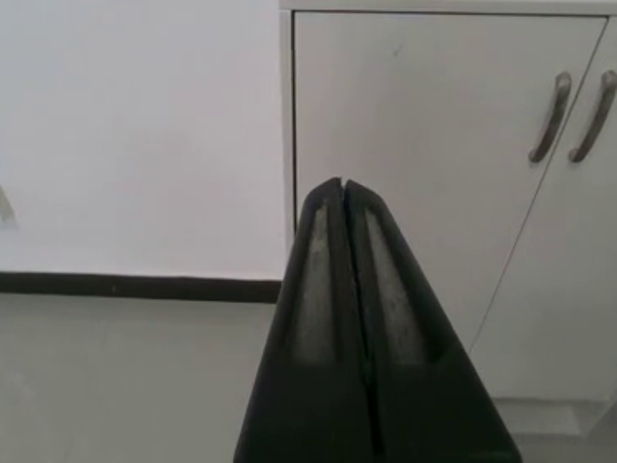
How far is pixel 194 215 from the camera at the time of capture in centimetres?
98.6

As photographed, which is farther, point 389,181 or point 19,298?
point 19,298

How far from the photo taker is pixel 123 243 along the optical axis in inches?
41.09

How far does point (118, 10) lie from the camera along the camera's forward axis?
2.349 ft

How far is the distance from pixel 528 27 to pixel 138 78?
0.56m

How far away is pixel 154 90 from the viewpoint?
31.42 inches

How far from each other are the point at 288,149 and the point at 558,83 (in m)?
0.24

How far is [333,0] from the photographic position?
410 millimetres

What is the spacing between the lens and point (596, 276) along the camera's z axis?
65.3 centimetres

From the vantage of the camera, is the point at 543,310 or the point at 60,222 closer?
the point at 543,310

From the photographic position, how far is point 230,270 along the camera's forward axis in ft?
3.59

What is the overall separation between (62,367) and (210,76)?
655 millimetres

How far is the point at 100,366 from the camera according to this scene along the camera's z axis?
1.05m

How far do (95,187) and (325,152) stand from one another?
57.5 centimetres

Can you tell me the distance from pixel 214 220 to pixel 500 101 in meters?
0.62

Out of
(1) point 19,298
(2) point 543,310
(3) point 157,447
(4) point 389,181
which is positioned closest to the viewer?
(4) point 389,181

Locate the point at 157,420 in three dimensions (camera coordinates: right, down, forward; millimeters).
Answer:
(-274, 344, 985)

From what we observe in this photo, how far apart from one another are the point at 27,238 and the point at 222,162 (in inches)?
17.73

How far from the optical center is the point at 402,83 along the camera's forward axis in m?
0.47

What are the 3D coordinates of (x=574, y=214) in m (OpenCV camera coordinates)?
(0.282, -0.019, 0.580)

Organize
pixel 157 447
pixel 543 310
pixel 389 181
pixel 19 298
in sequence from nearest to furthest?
pixel 389 181, pixel 543 310, pixel 157 447, pixel 19 298

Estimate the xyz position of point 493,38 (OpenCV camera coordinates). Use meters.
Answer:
(0.149, -0.155, 0.436)

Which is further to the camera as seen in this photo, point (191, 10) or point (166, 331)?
point (166, 331)
